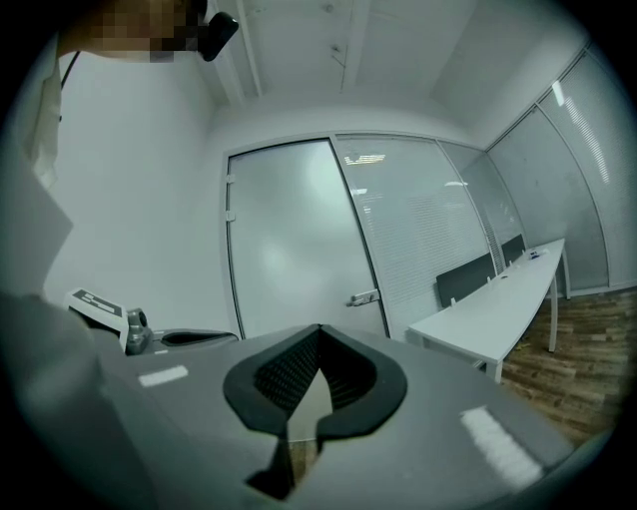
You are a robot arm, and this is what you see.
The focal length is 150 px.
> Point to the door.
290,240
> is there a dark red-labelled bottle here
Nope
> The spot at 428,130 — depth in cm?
119.1
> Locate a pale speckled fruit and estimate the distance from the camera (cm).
No pale speckled fruit visible
